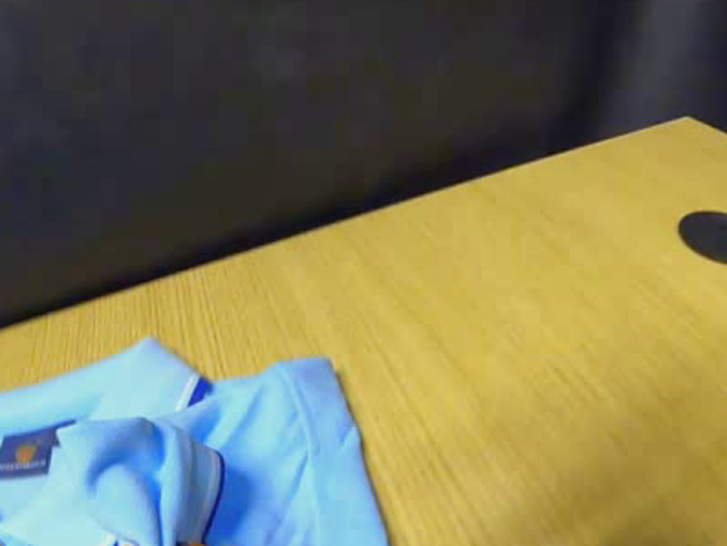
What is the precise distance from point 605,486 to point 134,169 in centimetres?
27.7

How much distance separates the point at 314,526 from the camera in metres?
0.179

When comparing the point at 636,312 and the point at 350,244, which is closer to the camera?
the point at 636,312

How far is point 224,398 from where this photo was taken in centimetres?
22.8

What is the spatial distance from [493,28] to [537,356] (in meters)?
0.239

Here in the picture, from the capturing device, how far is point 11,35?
0.220 m

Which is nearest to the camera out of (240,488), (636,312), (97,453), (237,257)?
(97,453)

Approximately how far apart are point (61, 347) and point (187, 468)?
0.555 feet

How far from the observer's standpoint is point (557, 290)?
28.4 centimetres

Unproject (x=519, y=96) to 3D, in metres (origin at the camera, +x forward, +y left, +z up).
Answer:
(0.389, -0.118, 0.137)

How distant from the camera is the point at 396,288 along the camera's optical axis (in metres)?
0.300

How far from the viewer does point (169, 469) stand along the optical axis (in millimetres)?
156

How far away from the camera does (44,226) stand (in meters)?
0.281

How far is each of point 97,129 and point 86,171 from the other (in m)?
0.027

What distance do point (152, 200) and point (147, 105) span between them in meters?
0.062

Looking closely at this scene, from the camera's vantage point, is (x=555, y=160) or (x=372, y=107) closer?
(x=372, y=107)

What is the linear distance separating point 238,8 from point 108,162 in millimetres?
116

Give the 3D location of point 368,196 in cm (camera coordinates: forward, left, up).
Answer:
(37.2, -0.5, 5.4)

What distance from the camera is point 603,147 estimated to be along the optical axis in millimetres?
415

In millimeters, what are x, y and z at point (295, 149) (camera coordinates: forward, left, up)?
(329, 36, 80)

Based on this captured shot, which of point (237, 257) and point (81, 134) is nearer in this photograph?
point (81, 134)

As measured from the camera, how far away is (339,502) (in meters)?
0.187

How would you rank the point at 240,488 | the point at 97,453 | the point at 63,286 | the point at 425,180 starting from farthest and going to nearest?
the point at 425,180
the point at 63,286
the point at 240,488
the point at 97,453
